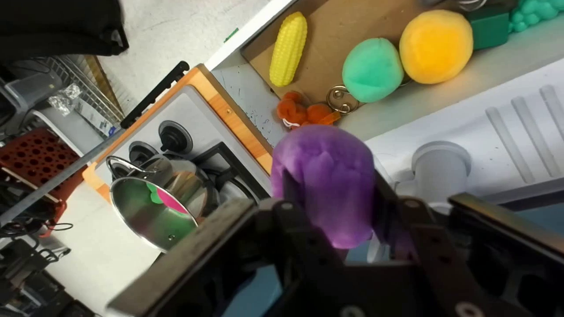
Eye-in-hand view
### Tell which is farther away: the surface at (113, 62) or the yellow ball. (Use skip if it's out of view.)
The surface at (113, 62).

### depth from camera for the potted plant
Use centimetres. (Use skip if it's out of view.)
skip

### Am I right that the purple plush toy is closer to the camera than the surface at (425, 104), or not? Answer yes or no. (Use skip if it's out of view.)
Yes.

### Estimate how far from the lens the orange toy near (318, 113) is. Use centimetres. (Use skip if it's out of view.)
~42.8 cm.

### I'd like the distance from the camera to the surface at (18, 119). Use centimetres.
~112.1 cm.

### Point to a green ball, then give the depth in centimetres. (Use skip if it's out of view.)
(372, 70), 36.2 cm

